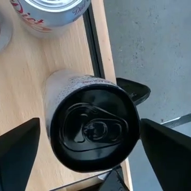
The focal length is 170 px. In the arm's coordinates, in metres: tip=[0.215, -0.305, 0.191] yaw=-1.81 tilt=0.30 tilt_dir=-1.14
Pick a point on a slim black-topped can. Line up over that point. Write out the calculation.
Slim black-topped can: pixel (92, 127)
Where the gripper would land: (90, 125)
Offset right in the image ≈ -0.004 m
Offset up in the image ≈ 0.004 m
Image right, in the arm's axes = (cos(yaw), sin(yaw)) = (cos(-1.81), sin(-1.81)) = (-0.237, -0.972)
Image up, in the arm's axes = (-sin(yaw), cos(yaw)) = (0.972, -0.237)
Move = offset right · image right + offset up · image up = -0.004 · (-0.237, -0.972) + 0.004 · (0.972, -0.237) = (0.005, 0.003) m
New position = tip + move = (0.215, -0.305) + (0.005, 0.003) = (0.220, -0.302) m
Length of the move = √(0.005² + 0.003²) = 0.006 m
Lined up before moving (within 0.02 m)? 0.006 < 0.02, so yes
